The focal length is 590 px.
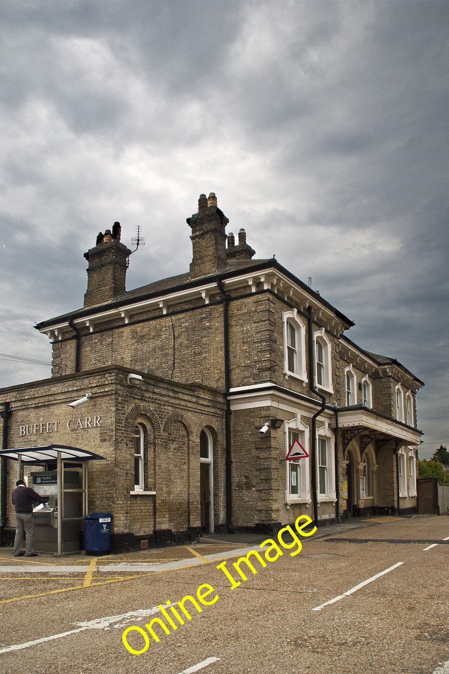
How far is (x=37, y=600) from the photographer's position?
318 inches

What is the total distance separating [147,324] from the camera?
20.5 meters

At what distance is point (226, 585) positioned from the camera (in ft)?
29.5

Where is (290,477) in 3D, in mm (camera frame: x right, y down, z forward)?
(2069, 4409, 18406)

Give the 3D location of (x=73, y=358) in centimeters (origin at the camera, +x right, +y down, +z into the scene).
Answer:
(-568, 82, 2217)

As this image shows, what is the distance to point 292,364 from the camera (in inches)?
776

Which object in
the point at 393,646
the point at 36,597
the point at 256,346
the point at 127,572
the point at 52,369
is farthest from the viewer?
the point at 52,369

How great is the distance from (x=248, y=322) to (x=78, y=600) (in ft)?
36.9

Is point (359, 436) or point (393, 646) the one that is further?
point (359, 436)

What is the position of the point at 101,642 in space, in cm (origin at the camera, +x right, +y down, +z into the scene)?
(-125, 309, 596)

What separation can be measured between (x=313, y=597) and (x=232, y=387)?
1039cm

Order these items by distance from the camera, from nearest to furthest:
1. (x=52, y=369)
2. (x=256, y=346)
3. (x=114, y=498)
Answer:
(x=114, y=498) < (x=256, y=346) < (x=52, y=369)

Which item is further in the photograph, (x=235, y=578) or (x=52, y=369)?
(x=52, y=369)

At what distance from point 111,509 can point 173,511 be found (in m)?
2.30

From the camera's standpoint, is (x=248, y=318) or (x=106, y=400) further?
(x=248, y=318)

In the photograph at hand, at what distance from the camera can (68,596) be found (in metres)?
8.35

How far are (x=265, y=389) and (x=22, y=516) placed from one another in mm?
7499

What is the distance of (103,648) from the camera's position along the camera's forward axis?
5.76 metres

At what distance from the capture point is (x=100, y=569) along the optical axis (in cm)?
1091

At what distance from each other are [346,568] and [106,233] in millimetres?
16931

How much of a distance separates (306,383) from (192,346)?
4.16 m

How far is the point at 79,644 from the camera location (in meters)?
5.89

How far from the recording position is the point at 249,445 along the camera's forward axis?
1753 centimetres
